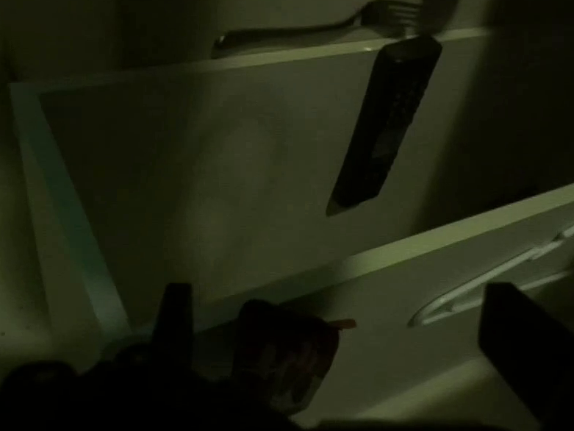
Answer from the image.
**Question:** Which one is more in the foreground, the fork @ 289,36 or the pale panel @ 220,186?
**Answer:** the fork

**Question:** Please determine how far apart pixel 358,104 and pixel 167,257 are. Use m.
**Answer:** 0.225 m

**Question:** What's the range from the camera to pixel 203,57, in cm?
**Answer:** 38.0 cm

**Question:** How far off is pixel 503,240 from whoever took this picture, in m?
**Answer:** 0.365 m

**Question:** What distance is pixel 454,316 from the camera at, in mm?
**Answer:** 475 mm

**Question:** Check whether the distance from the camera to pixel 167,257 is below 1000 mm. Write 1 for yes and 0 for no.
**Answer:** 1

